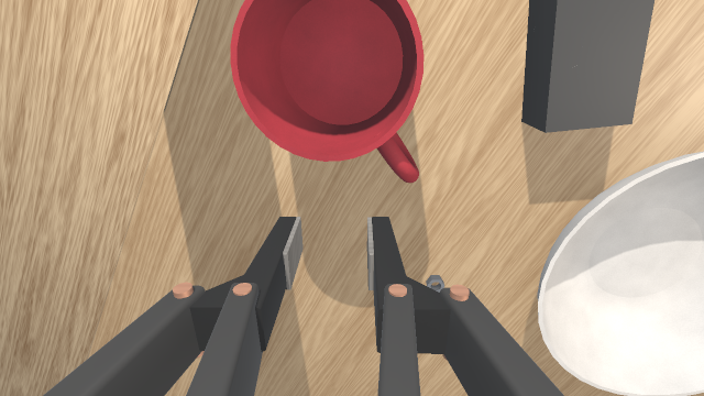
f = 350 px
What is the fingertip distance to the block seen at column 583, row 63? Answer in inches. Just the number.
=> 6.7
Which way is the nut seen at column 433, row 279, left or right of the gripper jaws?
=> right
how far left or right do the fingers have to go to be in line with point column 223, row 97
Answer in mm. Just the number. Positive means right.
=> -87
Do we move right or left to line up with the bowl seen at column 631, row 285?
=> right
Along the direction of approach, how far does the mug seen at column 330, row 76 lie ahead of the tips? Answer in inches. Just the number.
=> 5.0
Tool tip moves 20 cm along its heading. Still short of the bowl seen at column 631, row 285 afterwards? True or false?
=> False.
